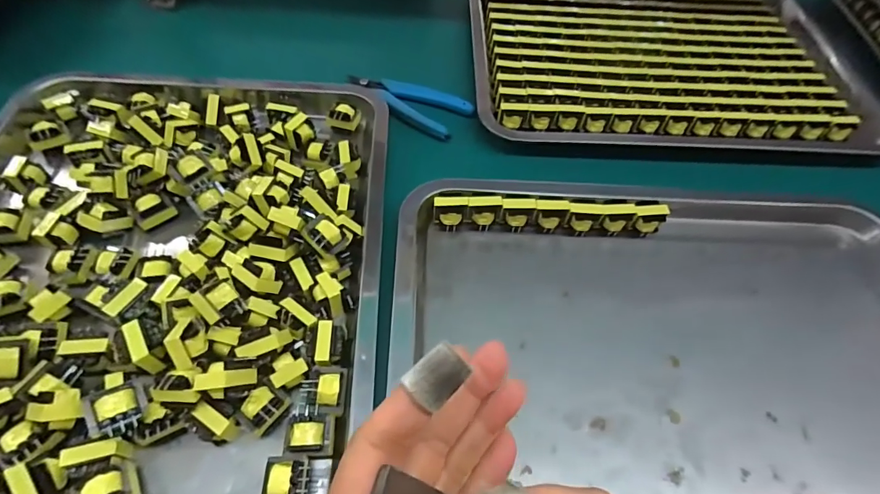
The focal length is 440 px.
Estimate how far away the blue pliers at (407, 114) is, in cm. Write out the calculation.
Opposite edges: (348, 76), (471, 116)
Real span across the line of sight ≈ 11.6 cm
Span in pixels = √((471 - 348)² + (116 - 76)²) = 129 px
Depth = focal length × real span / span in pixels = 440 × 11.6 / 129 = 39.6 cm
